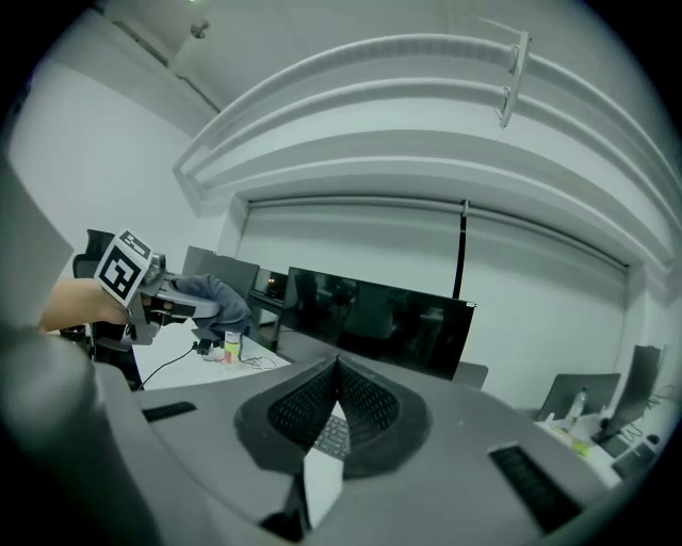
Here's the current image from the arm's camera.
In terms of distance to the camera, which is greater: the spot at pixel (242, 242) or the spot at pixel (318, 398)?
the spot at pixel (242, 242)
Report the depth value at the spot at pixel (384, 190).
872 millimetres
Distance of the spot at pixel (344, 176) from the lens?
832 millimetres
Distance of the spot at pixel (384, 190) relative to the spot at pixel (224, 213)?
1370 millimetres
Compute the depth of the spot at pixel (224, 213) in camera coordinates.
1233 millimetres
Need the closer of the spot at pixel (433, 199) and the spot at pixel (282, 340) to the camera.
the spot at pixel (282, 340)
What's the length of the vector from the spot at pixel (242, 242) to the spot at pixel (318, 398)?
1628 millimetres
